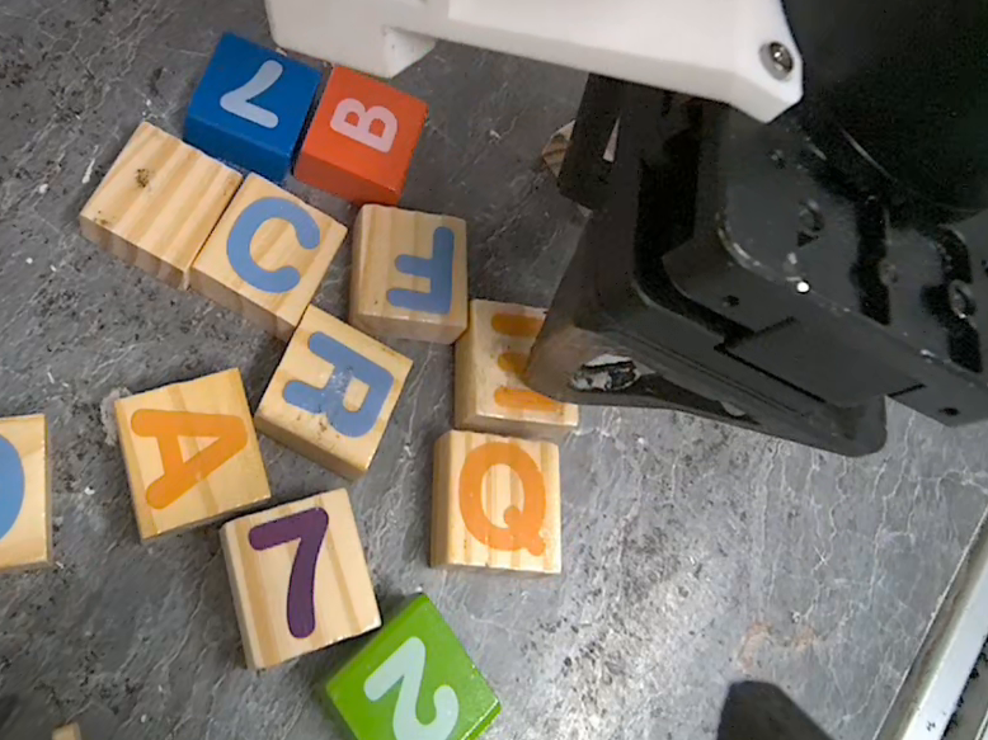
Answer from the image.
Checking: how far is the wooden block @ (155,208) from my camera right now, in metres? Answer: The depth is 0.212 metres.
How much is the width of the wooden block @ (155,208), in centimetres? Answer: roughly 2.9 centimetres
